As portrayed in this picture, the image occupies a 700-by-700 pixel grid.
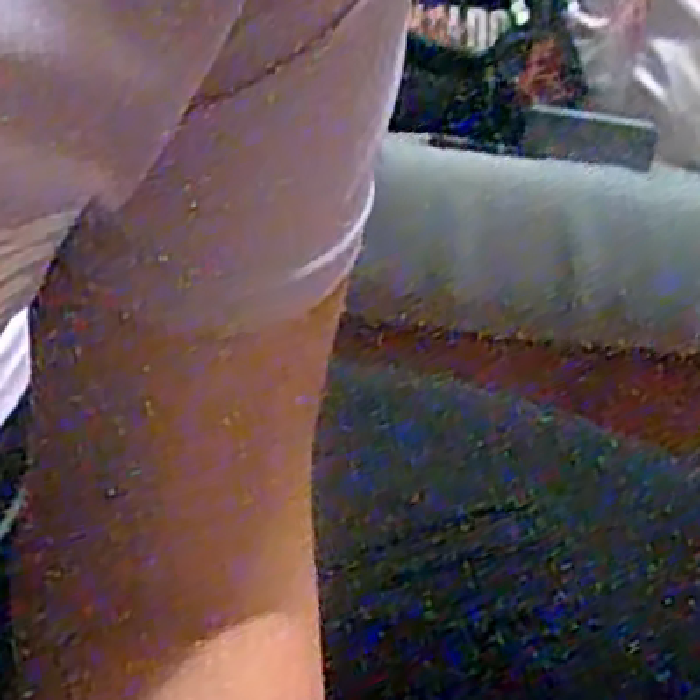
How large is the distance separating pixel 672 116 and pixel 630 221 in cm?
10.2

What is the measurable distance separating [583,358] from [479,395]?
13.2 centimetres

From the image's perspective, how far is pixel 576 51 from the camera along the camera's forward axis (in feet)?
3.622

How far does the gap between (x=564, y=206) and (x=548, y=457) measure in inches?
9.48

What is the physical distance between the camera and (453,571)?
3.849 ft

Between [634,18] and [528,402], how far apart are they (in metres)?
0.374

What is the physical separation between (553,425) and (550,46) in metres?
0.370

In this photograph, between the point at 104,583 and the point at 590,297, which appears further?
the point at 590,297

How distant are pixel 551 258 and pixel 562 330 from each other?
7.3 cm

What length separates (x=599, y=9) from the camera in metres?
1.085

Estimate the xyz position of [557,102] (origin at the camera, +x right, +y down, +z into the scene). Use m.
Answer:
(0.199, -0.239, 1.111)

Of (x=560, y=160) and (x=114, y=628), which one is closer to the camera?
(x=114, y=628)

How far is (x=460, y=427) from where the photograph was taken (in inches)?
46.67

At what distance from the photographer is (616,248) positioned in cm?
106.1

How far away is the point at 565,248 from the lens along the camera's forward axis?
1.101 meters

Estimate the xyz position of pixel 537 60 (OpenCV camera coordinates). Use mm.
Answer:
(185, -286, 1138)

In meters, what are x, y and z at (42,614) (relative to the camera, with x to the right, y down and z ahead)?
(-0.078, 0.068, 0.309)

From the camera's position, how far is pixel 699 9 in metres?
1.030

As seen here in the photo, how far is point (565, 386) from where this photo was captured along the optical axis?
109.6 centimetres

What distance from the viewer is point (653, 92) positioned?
3.371 ft

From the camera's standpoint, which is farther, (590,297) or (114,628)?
(590,297)
